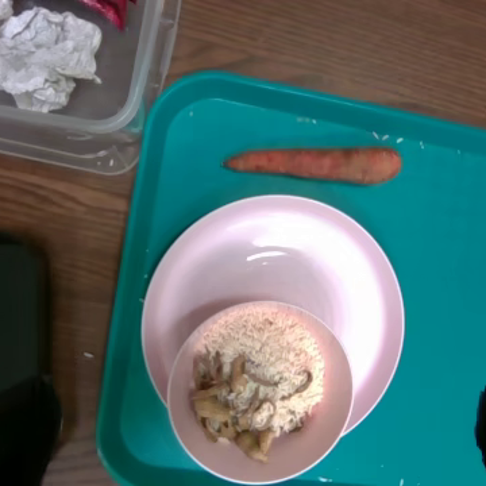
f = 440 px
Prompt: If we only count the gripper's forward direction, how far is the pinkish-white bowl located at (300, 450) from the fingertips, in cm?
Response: Around 13.7cm.

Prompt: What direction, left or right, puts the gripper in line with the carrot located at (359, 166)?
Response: Right.

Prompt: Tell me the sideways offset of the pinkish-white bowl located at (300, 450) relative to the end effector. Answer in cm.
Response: 2.1cm right.

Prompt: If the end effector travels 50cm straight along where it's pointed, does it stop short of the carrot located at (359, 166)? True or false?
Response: False.

